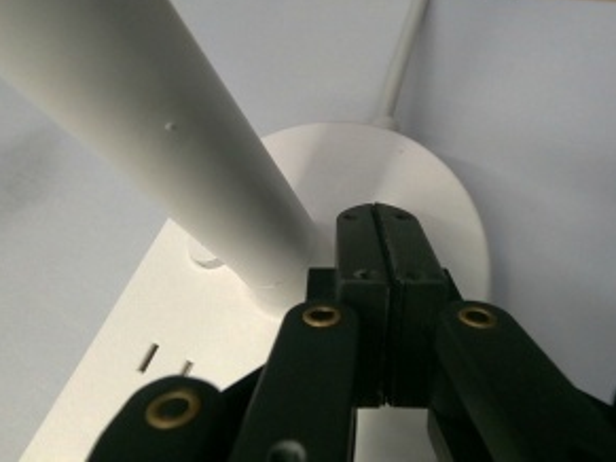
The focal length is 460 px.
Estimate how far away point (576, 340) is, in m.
0.123
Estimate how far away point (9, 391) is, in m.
0.166
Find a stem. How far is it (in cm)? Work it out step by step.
Pixel: (153, 134)
Edge pixels: (77, 135), (178, 15)
Span in the image = sqrt((178 - 77)^2 + (135 - 15)^2) = 157 px
Actual span ≈ 2.0 cm
Distance = focal length * actual span / span in the image = 460 * 2.0 / 157 = 5.9 cm
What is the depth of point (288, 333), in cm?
6.4
